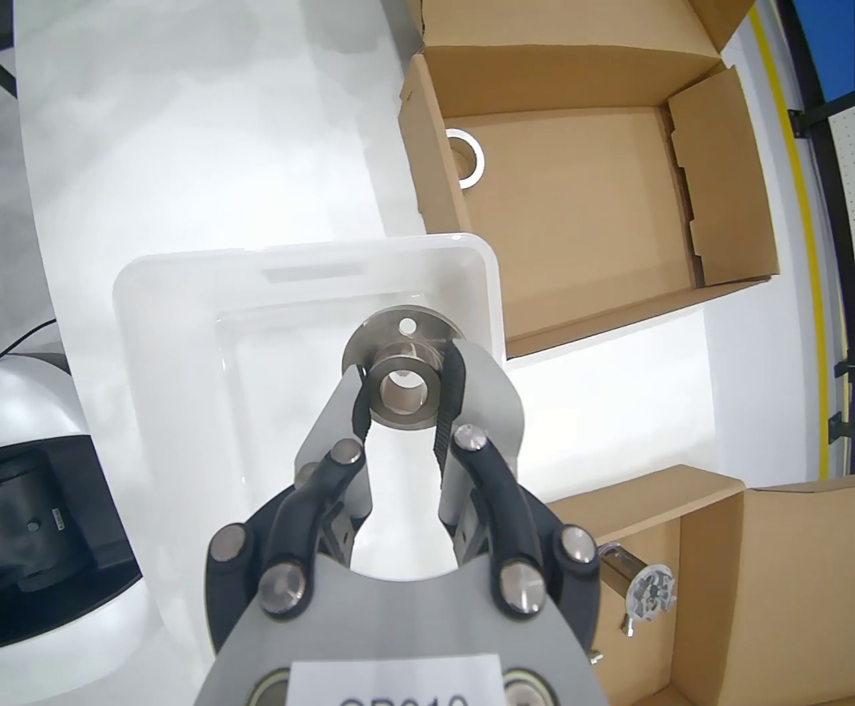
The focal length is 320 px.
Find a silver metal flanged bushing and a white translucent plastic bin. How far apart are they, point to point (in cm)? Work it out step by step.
Silver metal flanged bushing: at (399, 346), depth ≈ 12.6 cm
White translucent plastic bin: at (236, 341), depth ≈ 24.7 cm
Offset in the image plane ≈ 13.3 cm
Depth offset = 24.7 - 12.6 = 12.1 cm
Distance = √(offset in the image plane² + depth offset²) = √(13.3² + 12.1²) = 18.0 cm
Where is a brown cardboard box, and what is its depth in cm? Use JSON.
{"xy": [598, 109], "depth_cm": 30.9}
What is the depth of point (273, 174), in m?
0.249
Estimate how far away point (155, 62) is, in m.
0.225
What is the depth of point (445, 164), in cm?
20.2
